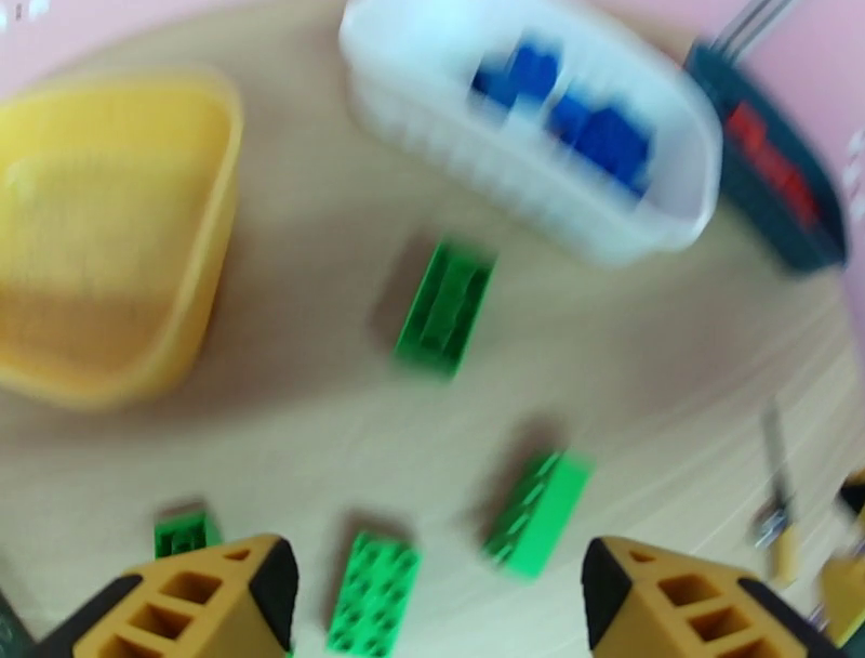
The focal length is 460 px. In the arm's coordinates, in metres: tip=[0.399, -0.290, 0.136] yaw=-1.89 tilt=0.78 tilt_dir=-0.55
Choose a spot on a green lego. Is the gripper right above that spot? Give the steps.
Green lego: pixel (380, 577)
Going straight down, the gripper lands at: (380, 507)
Offset right in the image ≈ -0.002 m
Offset up in the image ≈ -0.031 m
Image right, in the arm's axes = (cos(yaw), sin(yaw)) = (cos(-1.89), sin(-1.89)) = (-0.314, -0.949)
Image up, in the arm's axes = (-sin(yaw), cos(yaw)) = (0.949, -0.314)
Move = offset right · image right + offset up · image up = -0.002 · (-0.314, -0.949) + (-0.031) · (0.949, -0.314) = (-0.029, 0.012) m
Target = tip + move = (0.399, -0.290) + (-0.029, 0.012) = (0.370, -0.278) m
Distance to move = √((-0.029)² + 0.012²) = 0.031 m
Lined up (within 0.02 m)? 0.031 ≥ 0.02, so no
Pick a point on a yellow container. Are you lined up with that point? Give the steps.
Yellow container: pixel (118, 181)
Going straight down, the gripper lands at: (380, 507)
Offset right in the image ≈ -0.173 m
Offset up in the image ≈ 0.171 m
Image right, in the arm's axes = (cos(yaw), sin(yaw)) = (cos(-1.89), sin(-1.89)) = (-0.314, -0.949)
Image up, in the arm's axes = (-sin(yaw), cos(yaw)) = (0.949, -0.314)
Move = offset right · image right + offset up · image up = -0.173 · (-0.314, -0.949) + 0.171 · (0.949, -0.314) = (0.217, 0.110) m
Target = tip + move = (0.399, -0.290) + (0.217, 0.110) = (0.616, -0.180) m
Distance to move = √(0.217² + 0.110²) = 0.243 m
Lined up (within 0.02 m)? 0.243 ≥ 0.02, so no
